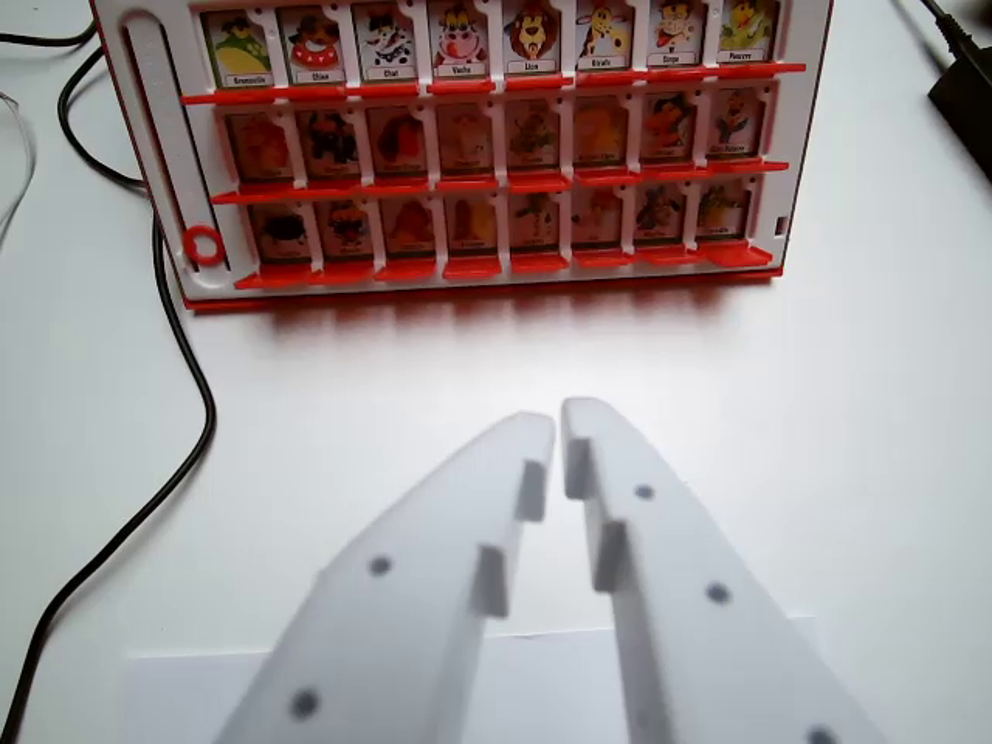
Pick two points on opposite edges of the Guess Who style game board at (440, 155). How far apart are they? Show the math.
Real size ≈ 30.6 cm
Edges: (138, 155), (803, 155)
Apparent size = 803 - 138 = 665 px
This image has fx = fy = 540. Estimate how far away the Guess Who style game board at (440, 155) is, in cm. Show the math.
Distance from the camera = focal length * real size / apparent size = 540 * 30.6 / 665 = 24.8 cm
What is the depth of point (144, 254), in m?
0.293
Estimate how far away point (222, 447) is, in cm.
25.6
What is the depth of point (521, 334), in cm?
27.7
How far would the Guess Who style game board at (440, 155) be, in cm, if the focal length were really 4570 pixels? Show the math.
Distance from the camera = focal length * real size / apparent size = 4570 * 30.6 / 665 = 210.3 cm
